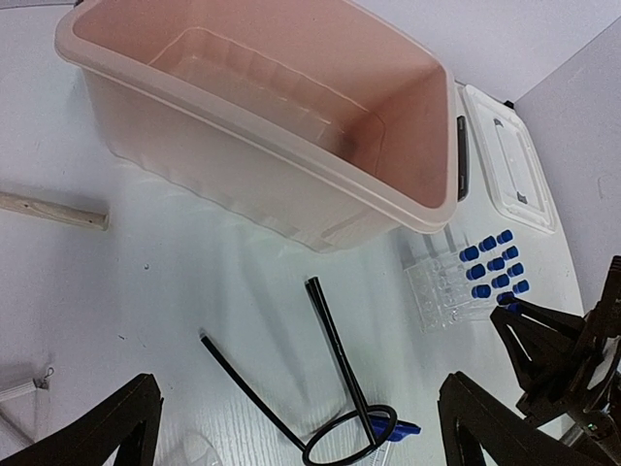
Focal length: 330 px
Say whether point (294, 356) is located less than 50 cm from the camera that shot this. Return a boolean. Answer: true
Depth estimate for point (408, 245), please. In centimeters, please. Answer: 36.5
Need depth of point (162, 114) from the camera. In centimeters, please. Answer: 18.8
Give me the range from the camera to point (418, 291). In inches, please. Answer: 13.6
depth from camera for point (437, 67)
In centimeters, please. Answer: 28.5
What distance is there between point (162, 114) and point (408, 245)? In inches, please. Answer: 11.4
